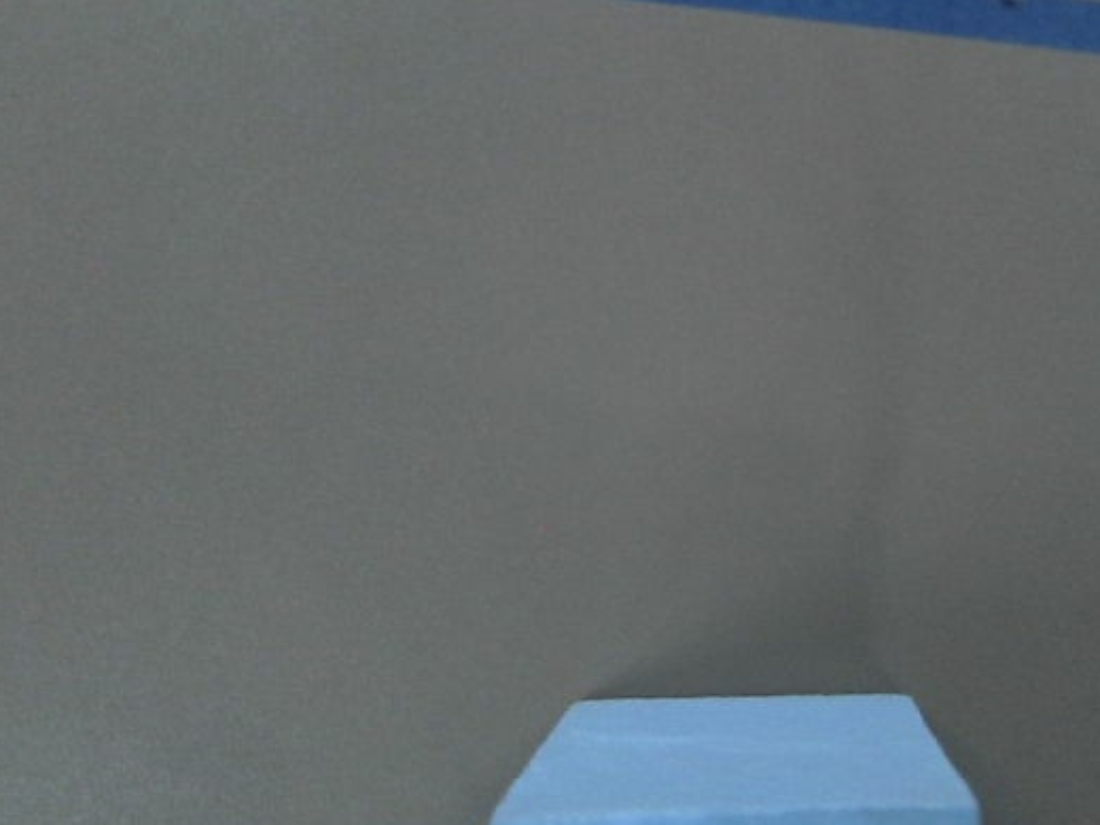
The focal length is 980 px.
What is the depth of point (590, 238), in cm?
19.0
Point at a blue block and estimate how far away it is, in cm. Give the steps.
Pixel: (800, 802)
Opposite edges: (501, 804), (976, 804)
Size in the image = 976 − 501 = 475 px
Actual size ≈ 5.9 cm
Distance = focal length × actual size ÷ size in the image = 980 × 5.9 ÷ 475 = 12.2 cm
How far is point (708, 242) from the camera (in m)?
0.188
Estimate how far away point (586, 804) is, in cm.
12.5
